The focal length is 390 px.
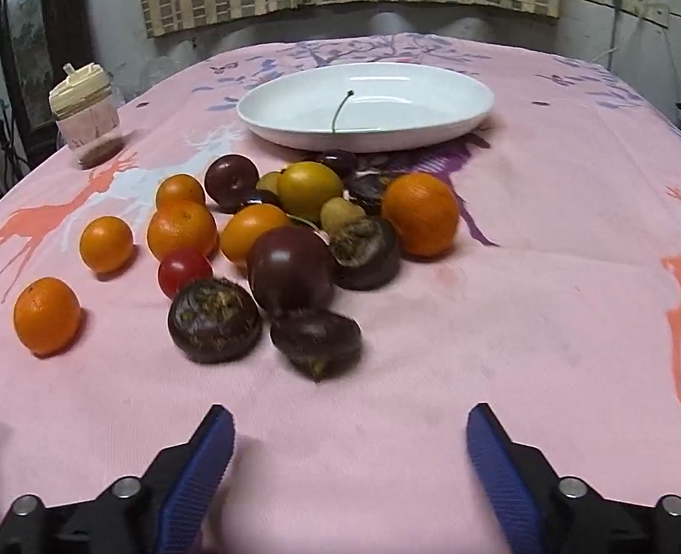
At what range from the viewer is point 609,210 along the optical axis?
0.227 metres

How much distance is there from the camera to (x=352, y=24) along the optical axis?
1.091 metres

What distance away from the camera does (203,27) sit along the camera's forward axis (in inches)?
46.59

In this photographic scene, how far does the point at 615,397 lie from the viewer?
0.411 ft

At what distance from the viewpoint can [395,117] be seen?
366 millimetres

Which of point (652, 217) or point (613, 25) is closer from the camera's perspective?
point (652, 217)

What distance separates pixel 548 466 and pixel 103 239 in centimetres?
25.4

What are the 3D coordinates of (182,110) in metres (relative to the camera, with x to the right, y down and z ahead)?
(-0.225, -0.240, 0.485)

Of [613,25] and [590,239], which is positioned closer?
[590,239]

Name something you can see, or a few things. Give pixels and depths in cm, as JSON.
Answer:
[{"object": "dark shrivelled fruit", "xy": [315, 344], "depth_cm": 14.4}, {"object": "dark round fruit", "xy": [213, 319], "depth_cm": 15.9}]

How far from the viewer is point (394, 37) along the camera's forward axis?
0.708 metres

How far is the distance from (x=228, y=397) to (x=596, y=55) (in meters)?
1.404

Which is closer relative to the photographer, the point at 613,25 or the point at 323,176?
the point at 323,176

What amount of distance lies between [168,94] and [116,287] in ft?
1.654

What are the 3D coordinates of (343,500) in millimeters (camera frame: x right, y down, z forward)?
(1, 69, 106)

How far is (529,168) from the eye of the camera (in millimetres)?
279

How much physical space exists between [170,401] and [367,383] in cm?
8.3

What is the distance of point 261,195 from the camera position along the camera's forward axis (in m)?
0.227
